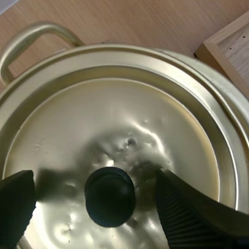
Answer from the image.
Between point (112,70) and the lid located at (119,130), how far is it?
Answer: 37 millimetres
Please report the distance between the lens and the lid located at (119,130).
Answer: 130 millimetres
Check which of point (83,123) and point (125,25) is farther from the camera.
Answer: point (125,25)
